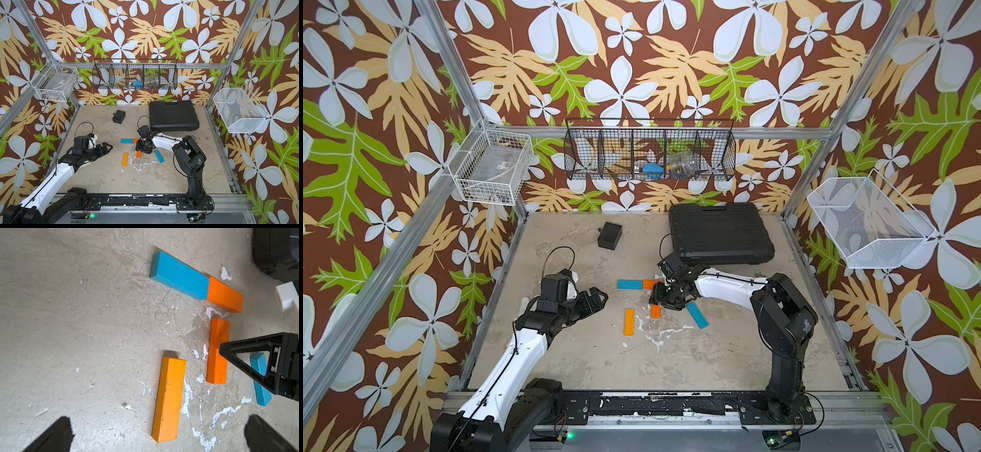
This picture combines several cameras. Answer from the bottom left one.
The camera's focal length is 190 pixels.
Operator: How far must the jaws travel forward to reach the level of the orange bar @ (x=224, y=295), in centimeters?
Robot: The fingertips would draw level with the orange bar @ (x=224, y=295) after a forward move of 21.4 centimeters.
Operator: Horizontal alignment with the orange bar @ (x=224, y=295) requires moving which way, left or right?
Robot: Relative to my fingers, the orange bar @ (x=224, y=295) is on my right.
